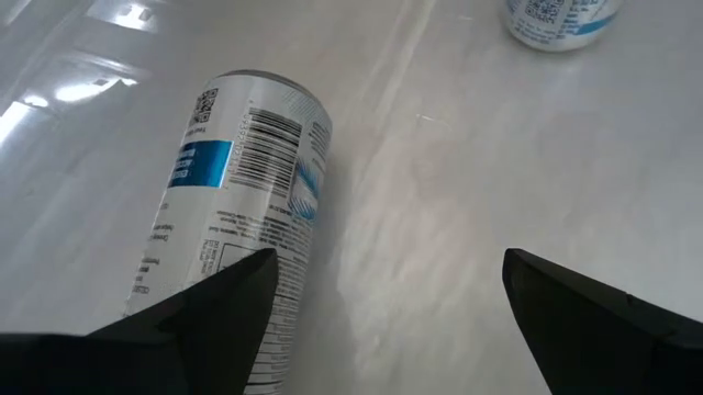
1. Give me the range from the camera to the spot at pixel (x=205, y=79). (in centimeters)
20.4cm.
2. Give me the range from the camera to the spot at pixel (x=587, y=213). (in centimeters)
14.8cm.
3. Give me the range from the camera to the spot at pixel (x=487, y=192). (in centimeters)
15.7cm.
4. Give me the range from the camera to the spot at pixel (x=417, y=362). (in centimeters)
13.5cm.
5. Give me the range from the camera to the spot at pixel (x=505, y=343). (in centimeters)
13.3cm.
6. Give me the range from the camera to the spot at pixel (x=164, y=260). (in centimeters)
10.0cm.
